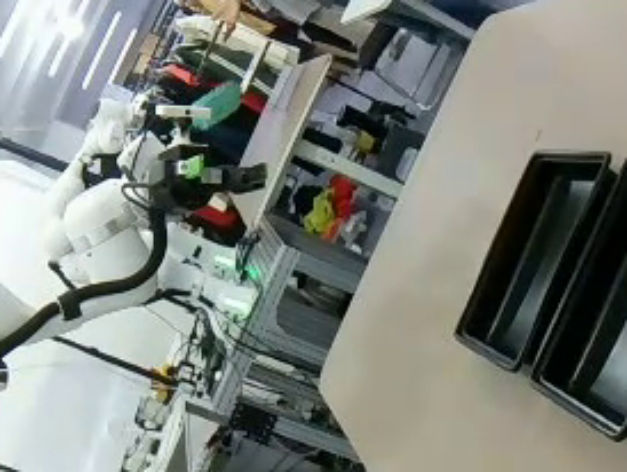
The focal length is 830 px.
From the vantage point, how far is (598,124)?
719 mm

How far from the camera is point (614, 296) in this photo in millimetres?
571

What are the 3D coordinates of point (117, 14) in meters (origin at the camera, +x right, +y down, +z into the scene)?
(-1.841, -2.069, 7.429)

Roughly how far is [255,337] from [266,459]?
902mm

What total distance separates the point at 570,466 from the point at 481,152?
0.49 meters

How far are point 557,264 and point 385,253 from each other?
0.52 m

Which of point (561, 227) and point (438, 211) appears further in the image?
point (438, 211)

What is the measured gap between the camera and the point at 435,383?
81.4cm

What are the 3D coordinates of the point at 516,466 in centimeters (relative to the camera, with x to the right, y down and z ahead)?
(15.7, 17.9, 61.4)

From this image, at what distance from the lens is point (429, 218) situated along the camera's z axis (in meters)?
1.03

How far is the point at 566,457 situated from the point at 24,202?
392.3 centimetres

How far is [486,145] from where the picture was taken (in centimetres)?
95.4

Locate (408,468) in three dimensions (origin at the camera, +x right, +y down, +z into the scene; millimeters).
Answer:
(92, 230, 793)

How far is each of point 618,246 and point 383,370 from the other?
43.7cm

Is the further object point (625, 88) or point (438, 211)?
point (438, 211)

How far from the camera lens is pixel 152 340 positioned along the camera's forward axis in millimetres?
3188

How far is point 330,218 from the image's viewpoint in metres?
4.44

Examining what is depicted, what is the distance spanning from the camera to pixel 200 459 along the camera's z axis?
125.08 inches

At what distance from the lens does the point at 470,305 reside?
2.451ft

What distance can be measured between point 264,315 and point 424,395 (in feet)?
5.91
